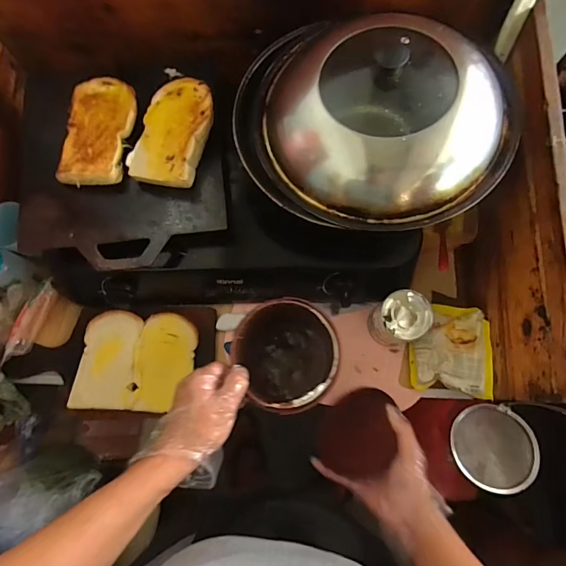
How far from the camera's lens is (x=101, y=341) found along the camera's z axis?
640mm

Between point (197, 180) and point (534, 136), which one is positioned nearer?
point (534, 136)

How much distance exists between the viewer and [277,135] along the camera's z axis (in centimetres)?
51.7

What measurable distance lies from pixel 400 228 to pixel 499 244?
20.6 centimetres

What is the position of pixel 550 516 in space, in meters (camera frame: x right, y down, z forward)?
(0.746, 0.651, 1.122)

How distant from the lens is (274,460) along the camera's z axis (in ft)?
3.99

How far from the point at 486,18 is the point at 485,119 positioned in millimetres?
214

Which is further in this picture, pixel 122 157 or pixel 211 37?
pixel 211 37

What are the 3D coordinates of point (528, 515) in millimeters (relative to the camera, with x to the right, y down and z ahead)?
(721, 683, 1182)

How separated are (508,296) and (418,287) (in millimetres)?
166

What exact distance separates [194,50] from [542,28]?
1.674 ft

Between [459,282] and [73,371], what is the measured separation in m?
0.66

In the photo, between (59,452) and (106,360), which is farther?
(59,452)

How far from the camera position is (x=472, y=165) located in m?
0.49

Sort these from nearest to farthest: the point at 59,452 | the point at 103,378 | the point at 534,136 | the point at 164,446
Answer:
the point at 164,446 < the point at 534,136 < the point at 103,378 < the point at 59,452

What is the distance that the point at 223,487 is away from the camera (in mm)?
1195

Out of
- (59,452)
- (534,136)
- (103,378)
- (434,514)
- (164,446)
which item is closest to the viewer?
(164,446)

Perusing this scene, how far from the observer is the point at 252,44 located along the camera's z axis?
0.65 m

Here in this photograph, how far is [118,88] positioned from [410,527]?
692 mm

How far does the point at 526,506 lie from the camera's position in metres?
1.19

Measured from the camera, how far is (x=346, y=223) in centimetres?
49.2

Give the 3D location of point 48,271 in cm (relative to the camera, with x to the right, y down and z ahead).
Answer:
(-38.9, -1.8, 66.7)

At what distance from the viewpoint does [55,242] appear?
0.56m
